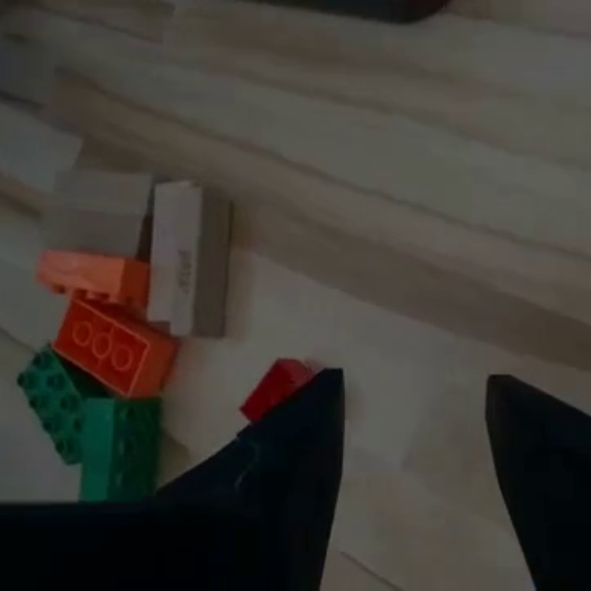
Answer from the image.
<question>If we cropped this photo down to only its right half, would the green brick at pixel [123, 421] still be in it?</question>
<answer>no</answer>
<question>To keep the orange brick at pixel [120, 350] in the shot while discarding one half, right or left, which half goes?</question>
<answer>right</answer>
